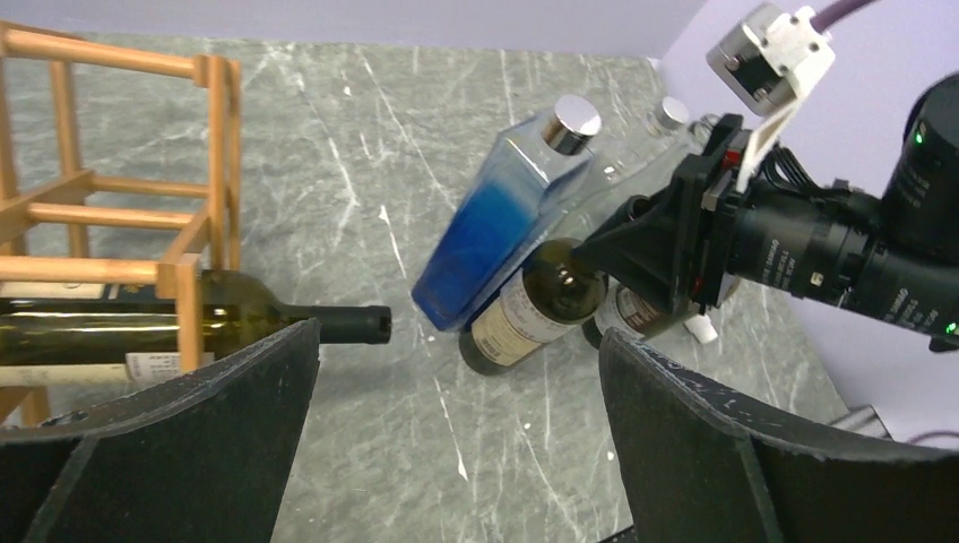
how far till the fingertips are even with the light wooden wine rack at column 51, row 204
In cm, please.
The approach-axis offset between the TCP and the light wooden wine rack at column 51, row 204 is 16.8 cm.

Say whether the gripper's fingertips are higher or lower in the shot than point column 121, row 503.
In the shot, the gripper's fingertips appear higher than point column 121, row 503.

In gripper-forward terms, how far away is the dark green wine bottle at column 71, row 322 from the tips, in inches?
Ignoring sideways offset, the dark green wine bottle at column 71, row 322 is ahead of the fingertips along the approach axis by 2.7 in.

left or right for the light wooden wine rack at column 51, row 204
Measured against the claw, the light wooden wine rack at column 51, row 204 lies left.

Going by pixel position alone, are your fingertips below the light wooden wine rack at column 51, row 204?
Yes.

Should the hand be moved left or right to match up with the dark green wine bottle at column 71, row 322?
Compared with the jaws, the dark green wine bottle at column 71, row 322 is off to the left.

